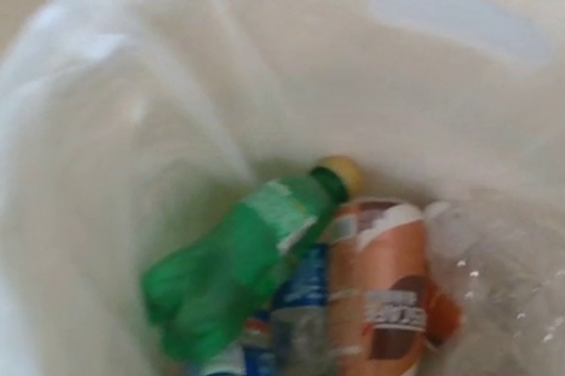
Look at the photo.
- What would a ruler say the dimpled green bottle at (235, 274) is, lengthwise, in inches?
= 5.9
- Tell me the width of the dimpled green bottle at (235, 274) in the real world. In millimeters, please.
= 49
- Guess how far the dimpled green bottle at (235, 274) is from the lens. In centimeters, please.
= 30.5
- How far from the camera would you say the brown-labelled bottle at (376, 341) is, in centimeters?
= 31.8
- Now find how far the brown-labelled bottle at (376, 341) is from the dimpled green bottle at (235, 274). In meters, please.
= 0.084
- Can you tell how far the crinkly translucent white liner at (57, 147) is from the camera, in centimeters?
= 19.4
